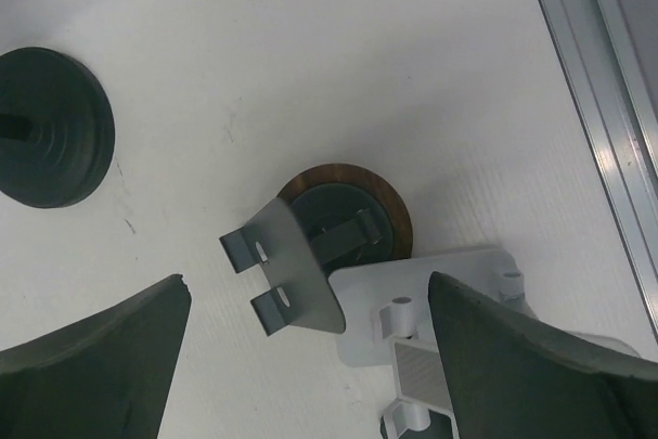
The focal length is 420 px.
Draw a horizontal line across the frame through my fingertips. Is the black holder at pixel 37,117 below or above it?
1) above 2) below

1

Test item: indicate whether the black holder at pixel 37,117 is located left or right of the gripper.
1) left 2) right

1

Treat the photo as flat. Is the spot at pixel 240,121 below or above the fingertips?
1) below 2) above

2

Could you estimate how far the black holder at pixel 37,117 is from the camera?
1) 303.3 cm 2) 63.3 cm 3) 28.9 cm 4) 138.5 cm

3

